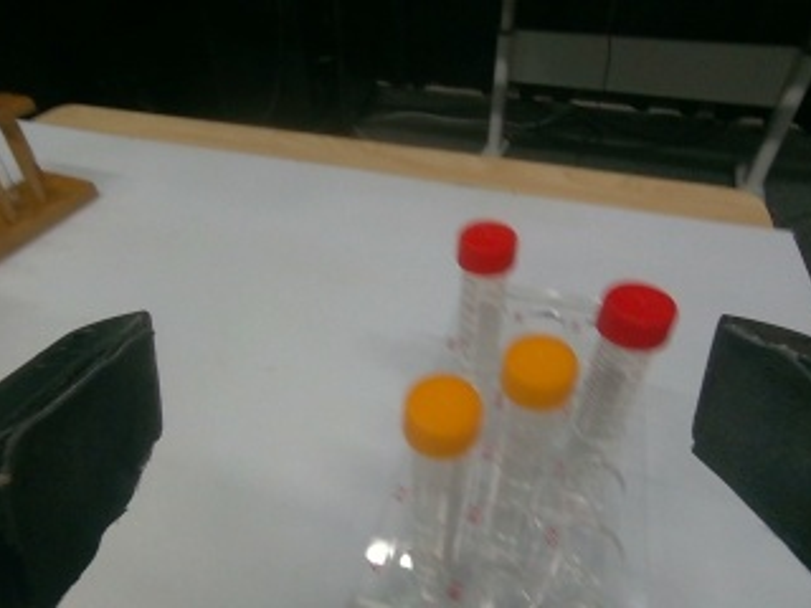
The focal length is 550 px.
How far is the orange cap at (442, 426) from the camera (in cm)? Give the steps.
Physical size ≈ 2.1 cm
Edge pixels: (442, 376), (442, 457)
Size in the image = 457 − 376 = 81 px
Depth = focal length × physical size / size in the image = 550 × 2.1 / 81 = 14.3 cm
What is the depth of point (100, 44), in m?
1.523
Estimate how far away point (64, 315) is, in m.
0.365
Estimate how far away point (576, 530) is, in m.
0.226
